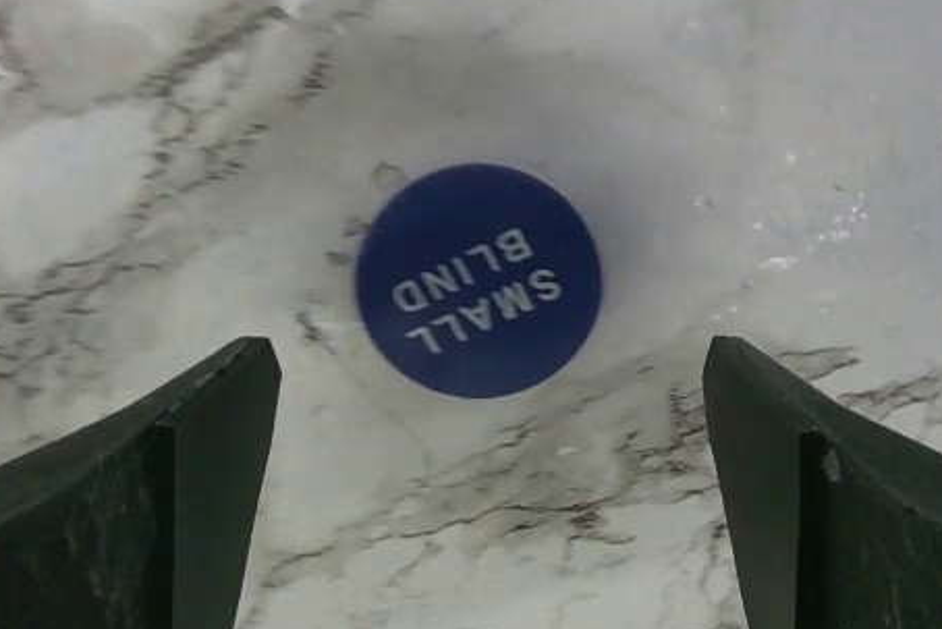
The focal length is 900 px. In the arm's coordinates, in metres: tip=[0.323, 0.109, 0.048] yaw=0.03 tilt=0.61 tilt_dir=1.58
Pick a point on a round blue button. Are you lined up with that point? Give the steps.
Round blue button: pixel (480, 260)
Spot straight below the gripper: (497, 304)
Offset right in the image ≈ -0.003 m
Offset up in the image ≈ 0.009 m
Image right, in the arm's axes = (cos(yaw), sin(yaw)) = (cos(0.03), sin(0.03)) = (1.000, 0.030)
Image up, in the arm's axes = (-sin(yaw), cos(yaw)) = (-0.030, 1.000)
Move = offset right × image right + offset up × image up = -0.003 × (1.000, 0.030) + 0.009 × (-0.030, 1.000) = (-0.003, 0.009) m
Target = tip + move = (0.323, 0.109) + (-0.003, 0.009) = (0.320, 0.118) m
Distance to move = √((-0.003)² + 0.009²) = 0.009 m
Lined up (within 0.02 m)? 0.009 < 0.02, so yes
